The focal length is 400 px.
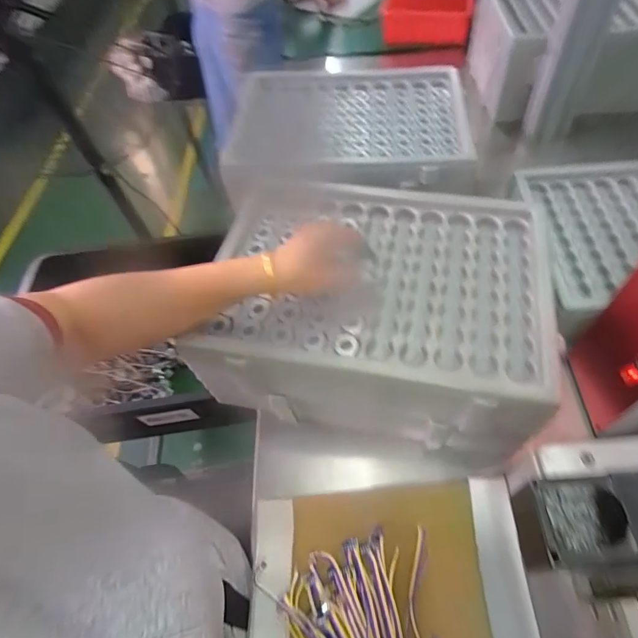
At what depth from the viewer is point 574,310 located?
47.5 cm

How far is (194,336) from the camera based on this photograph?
0.438 meters

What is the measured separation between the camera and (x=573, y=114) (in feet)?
2.729

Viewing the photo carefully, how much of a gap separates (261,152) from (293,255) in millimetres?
469

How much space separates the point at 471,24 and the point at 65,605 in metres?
1.362

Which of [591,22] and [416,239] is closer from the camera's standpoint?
[416,239]

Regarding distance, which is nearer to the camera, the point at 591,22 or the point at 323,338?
the point at 323,338

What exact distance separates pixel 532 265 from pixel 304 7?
4.649 ft

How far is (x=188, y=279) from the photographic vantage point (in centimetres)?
40.0

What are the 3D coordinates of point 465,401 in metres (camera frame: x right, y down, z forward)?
(0.143, 0.080, 0.370)

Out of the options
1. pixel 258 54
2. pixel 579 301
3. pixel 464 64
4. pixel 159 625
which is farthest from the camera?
pixel 258 54

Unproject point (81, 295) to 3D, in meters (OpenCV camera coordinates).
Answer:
(-0.216, -0.021, 0.392)

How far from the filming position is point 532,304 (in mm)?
428

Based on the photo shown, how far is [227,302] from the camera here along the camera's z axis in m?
0.416

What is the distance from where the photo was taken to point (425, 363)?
0.393 metres

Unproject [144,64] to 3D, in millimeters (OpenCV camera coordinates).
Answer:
(-619, -912, 1538)

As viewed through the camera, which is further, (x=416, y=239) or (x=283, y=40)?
(x=283, y=40)

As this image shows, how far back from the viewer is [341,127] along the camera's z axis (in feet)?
2.292

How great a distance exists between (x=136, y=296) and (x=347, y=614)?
1.163ft

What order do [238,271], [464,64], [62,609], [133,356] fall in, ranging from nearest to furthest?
[62,609] → [238,271] → [133,356] → [464,64]

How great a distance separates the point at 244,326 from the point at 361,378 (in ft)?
0.476

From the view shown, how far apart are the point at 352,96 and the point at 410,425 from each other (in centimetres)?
61.6

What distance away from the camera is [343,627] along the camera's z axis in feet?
1.130
